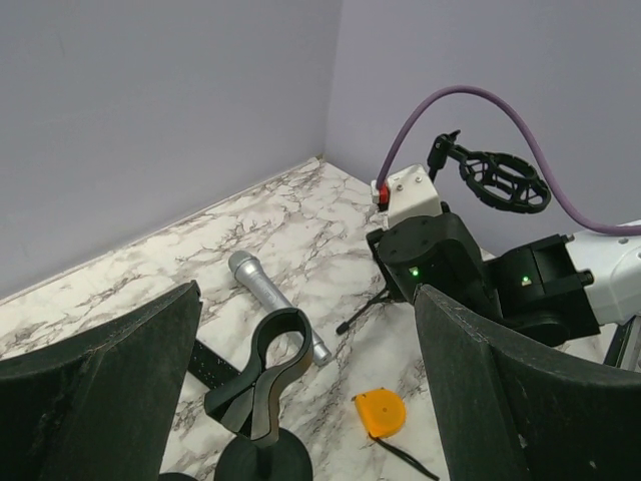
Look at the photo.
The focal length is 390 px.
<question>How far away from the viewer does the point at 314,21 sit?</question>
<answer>Around 76.9 centimeters</answer>
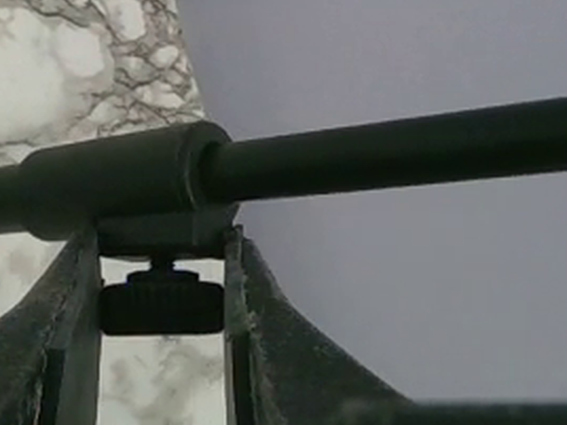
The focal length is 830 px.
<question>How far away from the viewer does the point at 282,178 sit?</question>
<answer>Around 13.1 centimeters</answer>
